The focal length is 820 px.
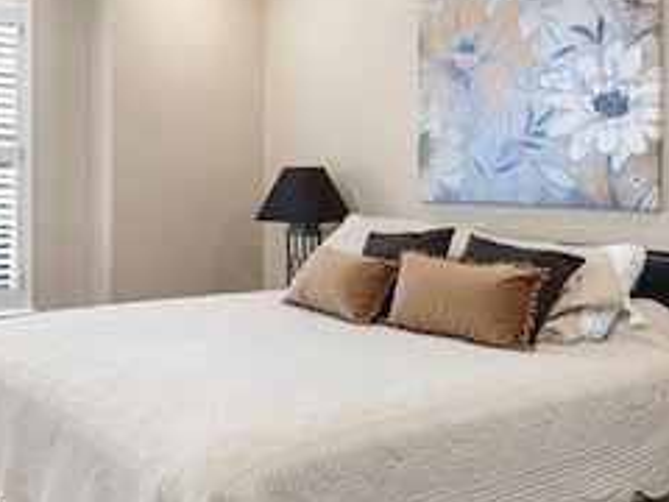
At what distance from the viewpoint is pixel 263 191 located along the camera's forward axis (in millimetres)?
5255

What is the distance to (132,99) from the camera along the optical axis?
4519mm

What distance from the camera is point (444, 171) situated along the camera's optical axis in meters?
4.24

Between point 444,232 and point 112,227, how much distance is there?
5.97 ft

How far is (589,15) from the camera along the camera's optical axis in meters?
3.70

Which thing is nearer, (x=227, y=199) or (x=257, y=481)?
(x=257, y=481)

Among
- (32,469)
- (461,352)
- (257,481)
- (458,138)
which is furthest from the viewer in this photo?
(458,138)

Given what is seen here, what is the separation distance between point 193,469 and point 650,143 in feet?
8.16

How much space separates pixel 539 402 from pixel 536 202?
1531 mm

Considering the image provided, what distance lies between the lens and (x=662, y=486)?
301 centimetres

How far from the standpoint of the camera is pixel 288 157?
5.08 meters

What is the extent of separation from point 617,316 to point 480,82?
51.6 inches

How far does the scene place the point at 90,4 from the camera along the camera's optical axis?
4.52 meters

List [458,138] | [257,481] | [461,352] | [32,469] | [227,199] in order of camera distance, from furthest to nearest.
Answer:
[227,199] > [458,138] > [461,352] > [32,469] > [257,481]

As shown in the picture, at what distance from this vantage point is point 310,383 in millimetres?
2374

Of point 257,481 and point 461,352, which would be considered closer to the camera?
point 257,481

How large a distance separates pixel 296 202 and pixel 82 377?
7.47 feet

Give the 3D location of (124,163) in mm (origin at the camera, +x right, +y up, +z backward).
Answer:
(-1187, 493, -4512)

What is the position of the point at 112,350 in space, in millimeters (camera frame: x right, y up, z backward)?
(-715, -321, -2605)

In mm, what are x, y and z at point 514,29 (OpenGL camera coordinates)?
(754, 999, -3916)

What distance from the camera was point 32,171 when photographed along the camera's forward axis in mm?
4354

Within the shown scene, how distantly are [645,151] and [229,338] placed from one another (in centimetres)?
183
